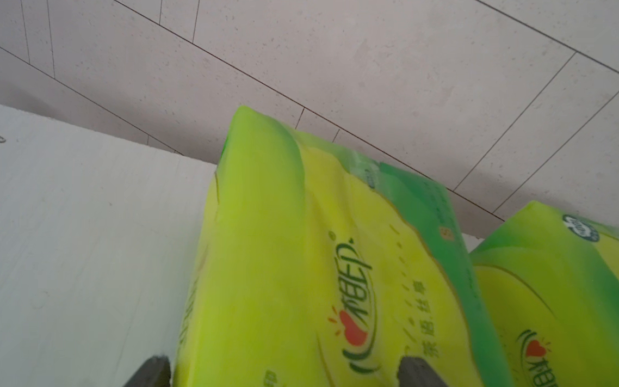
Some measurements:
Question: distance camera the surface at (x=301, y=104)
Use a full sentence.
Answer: The image puts the surface at (x=301, y=104) at a depth of 33.5 centimetres.

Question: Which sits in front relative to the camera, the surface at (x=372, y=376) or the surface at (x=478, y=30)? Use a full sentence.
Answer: When the surface at (x=372, y=376) and the surface at (x=478, y=30) are compared by distance to the camera, the closer is the surface at (x=372, y=376).

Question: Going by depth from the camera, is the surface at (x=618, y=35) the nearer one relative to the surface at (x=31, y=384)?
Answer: no

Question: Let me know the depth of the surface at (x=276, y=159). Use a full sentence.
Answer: The camera sees the surface at (x=276, y=159) at a depth of 12.9 centimetres.

